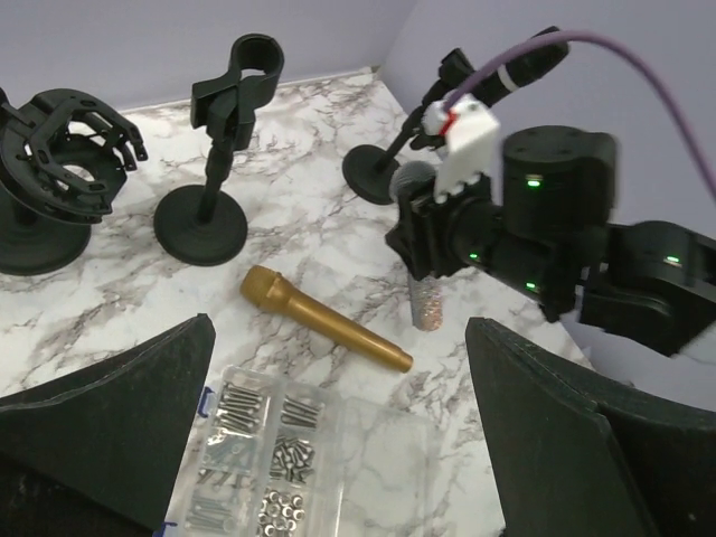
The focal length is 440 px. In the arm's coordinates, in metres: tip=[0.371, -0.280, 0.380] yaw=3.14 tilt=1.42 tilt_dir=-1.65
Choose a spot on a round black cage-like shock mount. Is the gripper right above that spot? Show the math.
Round black cage-like shock mount: pixel (50, 206)
Spot straight below the gripper: (194, 459)
Gap right in the image ≈ -0.155 m
Gap up in the image ≈ 0.154 m
Image right, in the arm's axes = (cos(yaw), sin(yaw)) = (cos(3.14), sin(3.14)) = (-1.000, 0.002)
Image up, in the arm's axes = (-sin(yaw), cos(yaw)) = (-0.002, -1.000)
Move = gap right * image right + gap up * image up = -0.155 * (-1.000, 0.002) + 0.154 * (-0.002, -1.000) = (0.155, -0.154) m
Goal = tip + move = (0.371, -0.280) + (0.155, -0.154) = (0.526, -0.434) m
Distance to move = sqrt(0.155^2 + (-0.154)^2) = 0.218 m
Lined up (within 0.02 m)? 0.218 >= 0.02, so no
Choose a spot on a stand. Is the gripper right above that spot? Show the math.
Stand: pixel (199, 223)
Spot straight below the gripper: (194, 459)
Gap right in the image ≈ -0.044 m
Gap up in the image ≈ 0.257 m
Image right, in the arm's axes = (cos(yaw), sin(yaw)) = (cos(3.14), sin(3.14)) = (-1.000, 0.002)
Image up, in the arm's axes = (-sin(yaw), cos(yaw)) = (-0.002, -1.000)
Move = gap right * image right + gap up * image up = -0.044 * (-1.000, 0.002) + 0.257 * (-0.002, -1.000) = (0.043, -0.257) m
Goal = tip + move = (0.371, -0.280) + (0.043, -0.257) = (0.414, -0.537) m
Distance to move = sqrt(0.043^2 + (-0.257)^2) = 0.261 m
Lined up (within 0.02 m)? 0.261 >= 0.02, so no
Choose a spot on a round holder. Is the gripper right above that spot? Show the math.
Round holder: pixel (213, 243)
Spot straight below the gripper: (194, 459)
Gap right in the image ≈ -0.024 m (as if seen from straight overhead; perspective puts the point's pixel right of the landing spot)
Gap up in the image ≈ 0.237 m
Image right, in the arm's axes = (cos(yaw), sin(yaw)) = (cos(3.14), sin(3.14)) = (-1.000, 0.002)
Image up, in the arm's axes = (-sin(yaw), cos(yaw)) = (-0.002, -1.000)
Move = gap right * image right + gap up * image up = -0.024 * (-1.000, 0.002) + 0.237 * (-0.002, -1.000) = (0.024, -0.237) m
Goal = tip + move = (0.371, -0.280) + (0.024, -0.237) = (0.395, -0.517) m
Distance to move = sqrt(0.024^2 + (-0.237)^2) = 0.238 m
Lined up (within 0.02 m)? 0.238 >= 0.02, so no
